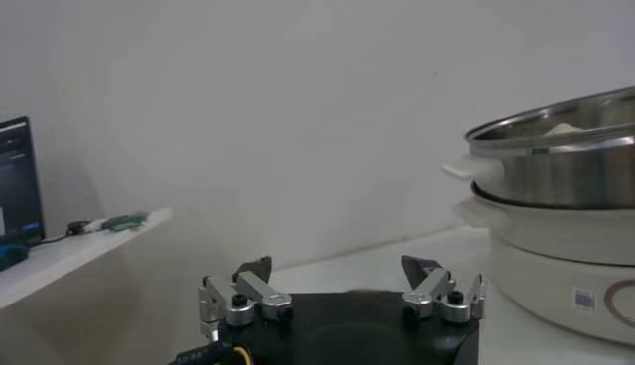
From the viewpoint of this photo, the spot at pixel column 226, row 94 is 67 centimetres away.
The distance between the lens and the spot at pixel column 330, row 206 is 70 centimetres.
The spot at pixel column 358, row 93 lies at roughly 65 centimetres from the camera.
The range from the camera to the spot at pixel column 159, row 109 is 68 centimetres.
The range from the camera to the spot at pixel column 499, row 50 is 62 centimetres.
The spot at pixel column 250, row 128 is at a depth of 68 centimetres.
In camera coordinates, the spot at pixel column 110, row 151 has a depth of 71 centimetres.
